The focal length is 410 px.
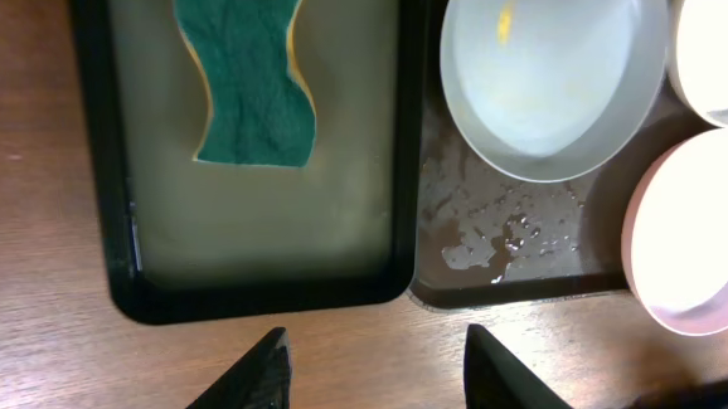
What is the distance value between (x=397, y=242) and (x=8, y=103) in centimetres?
25.2

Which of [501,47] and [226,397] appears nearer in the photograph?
[226,397]

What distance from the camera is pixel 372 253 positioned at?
30.7 cm

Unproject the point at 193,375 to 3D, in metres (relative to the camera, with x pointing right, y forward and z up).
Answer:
(-0.126, 0.306, -0.127)

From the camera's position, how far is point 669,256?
364 millimetres

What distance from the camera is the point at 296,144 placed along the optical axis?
0.821 feet

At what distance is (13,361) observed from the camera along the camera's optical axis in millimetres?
277

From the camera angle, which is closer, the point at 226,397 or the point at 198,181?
the point at 226,397

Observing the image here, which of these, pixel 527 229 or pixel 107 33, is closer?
pixel 107 33

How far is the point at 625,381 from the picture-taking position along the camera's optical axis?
0.409m

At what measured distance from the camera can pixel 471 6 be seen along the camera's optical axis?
28.0 cm

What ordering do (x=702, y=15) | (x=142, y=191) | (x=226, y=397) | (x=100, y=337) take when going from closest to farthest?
(x=226, y=397), (x=142, y=191), (x=100, y=337), (x=702, y=15)

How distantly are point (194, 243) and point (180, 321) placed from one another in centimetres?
5.2

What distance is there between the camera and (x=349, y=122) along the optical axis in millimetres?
283

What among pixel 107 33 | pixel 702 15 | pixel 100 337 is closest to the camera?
pixel 107 33

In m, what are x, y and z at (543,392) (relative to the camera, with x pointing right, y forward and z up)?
(0.029, 0.064, -0.030)

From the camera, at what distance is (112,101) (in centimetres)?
24.3

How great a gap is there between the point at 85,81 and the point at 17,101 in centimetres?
5.6

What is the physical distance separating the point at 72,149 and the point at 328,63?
0.166 meters

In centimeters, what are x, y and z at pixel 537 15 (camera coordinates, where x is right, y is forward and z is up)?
(12.7, 29.3, 13.9)

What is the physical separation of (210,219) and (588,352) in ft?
1.200

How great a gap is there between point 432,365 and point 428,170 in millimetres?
171

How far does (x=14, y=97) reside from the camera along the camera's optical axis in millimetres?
242
